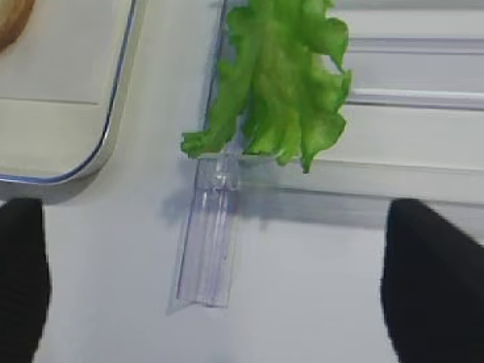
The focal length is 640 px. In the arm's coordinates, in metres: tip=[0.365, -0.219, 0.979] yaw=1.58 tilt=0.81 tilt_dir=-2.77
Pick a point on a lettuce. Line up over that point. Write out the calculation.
Lettuce: at (279, 84)
Where the gripper would land: (358, 297)
Gap right in the image ≈ -0.017 m
Gap up in the image ≈ 0.078 m
Image right, in the arm's axes = (cos(yaw), sin(yaw)) = (cos(1.58), sin(1.58)) = (-0.009, 1.000)
Image up, in the arm's axes = (-sin(yaw), cos(yaw)) = (-1.000, -0.009)
Move = gap right × image right + gap up × image up = -0.017 × (-0.009, 1.000) + 0.078 × (-1.000, -0.009) = (-0.078, -0.018) m
Goal = tip + move = (0.365, -0.219) + (-0.078, -0.018) = (0.287, -0.237) m
Length of the move = √((-0.078)² + (-0.018)²) = 0.080 m
Already lined up (within 0.02 m)? 0.080 ≥ 0.02, so no
